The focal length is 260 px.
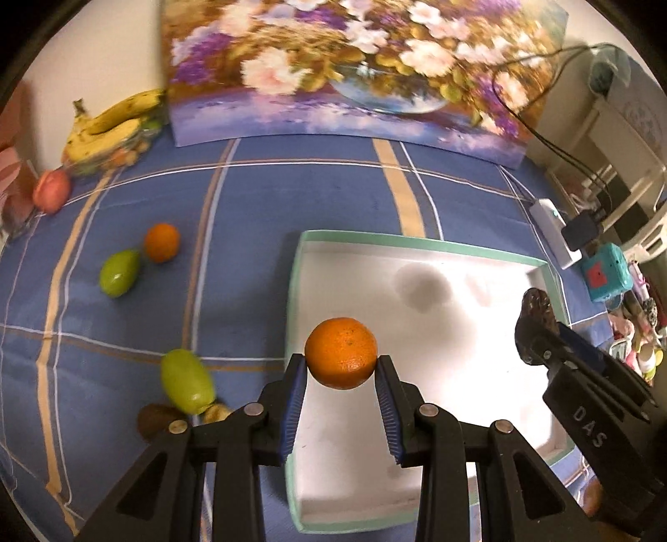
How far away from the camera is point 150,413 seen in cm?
13.4

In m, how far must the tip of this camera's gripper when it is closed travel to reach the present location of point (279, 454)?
0.072

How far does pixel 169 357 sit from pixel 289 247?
0.140m

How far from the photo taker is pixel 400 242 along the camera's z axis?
8.61 inches

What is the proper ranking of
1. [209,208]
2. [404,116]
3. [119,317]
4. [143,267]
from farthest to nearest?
[404,116] > [209,208] > [143,267] > [119,317]

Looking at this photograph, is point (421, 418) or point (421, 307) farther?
point (421, 307)

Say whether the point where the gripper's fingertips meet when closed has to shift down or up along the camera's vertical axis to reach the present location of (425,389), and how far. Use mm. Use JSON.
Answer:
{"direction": "down", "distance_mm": 44}

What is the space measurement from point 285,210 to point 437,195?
0.183m

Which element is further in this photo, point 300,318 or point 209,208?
point 209,208

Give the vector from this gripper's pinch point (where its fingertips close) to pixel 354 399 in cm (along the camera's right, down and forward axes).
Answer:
(1.3, 4.6, 5.3)

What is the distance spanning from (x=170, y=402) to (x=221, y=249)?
14.4 centimetres

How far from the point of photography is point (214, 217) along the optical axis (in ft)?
0.760

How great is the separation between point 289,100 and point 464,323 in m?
0.338

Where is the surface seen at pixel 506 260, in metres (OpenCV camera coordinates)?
(0.187, -0.036, 0.237)

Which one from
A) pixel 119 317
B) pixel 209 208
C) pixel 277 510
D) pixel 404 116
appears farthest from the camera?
pixel 404 116

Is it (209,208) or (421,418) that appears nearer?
(421,418)

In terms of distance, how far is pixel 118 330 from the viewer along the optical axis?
174 millimetres

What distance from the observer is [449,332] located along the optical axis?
21.4 cm

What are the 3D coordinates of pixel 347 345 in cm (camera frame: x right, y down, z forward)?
(0.4, 2.2, 10.8)

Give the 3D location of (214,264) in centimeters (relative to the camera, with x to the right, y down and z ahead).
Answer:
(-11.2, -2.6, 21.3)

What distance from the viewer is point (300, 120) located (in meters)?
0.288

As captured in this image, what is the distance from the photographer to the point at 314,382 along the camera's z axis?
185 mm

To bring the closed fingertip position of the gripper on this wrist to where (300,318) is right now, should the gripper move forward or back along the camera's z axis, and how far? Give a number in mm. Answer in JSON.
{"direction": "forward", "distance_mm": 72}

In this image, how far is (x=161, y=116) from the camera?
266mm

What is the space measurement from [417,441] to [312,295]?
0.160m

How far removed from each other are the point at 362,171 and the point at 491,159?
267 millimetres

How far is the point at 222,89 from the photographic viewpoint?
0.229 meters
